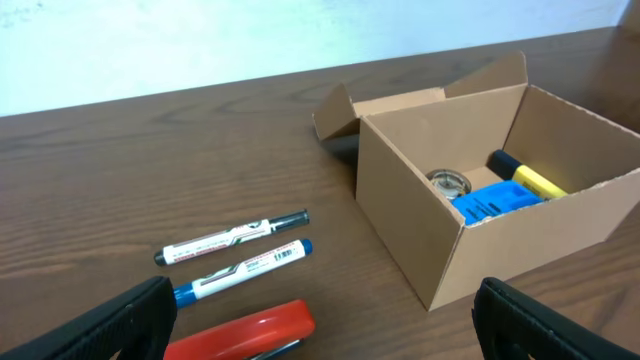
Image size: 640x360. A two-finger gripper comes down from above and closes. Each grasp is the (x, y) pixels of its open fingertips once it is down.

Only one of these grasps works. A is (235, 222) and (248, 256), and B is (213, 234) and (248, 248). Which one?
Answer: A

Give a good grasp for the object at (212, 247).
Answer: [[224, 227], [237, 257]]

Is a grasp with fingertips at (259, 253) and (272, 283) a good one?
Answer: Yes

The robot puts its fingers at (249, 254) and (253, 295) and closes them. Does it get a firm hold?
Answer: Yes

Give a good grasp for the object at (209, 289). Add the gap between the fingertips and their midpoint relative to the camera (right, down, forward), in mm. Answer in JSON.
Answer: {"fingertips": [[245, 257], [257, 290]], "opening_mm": 35, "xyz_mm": [-59, 78, 273]}

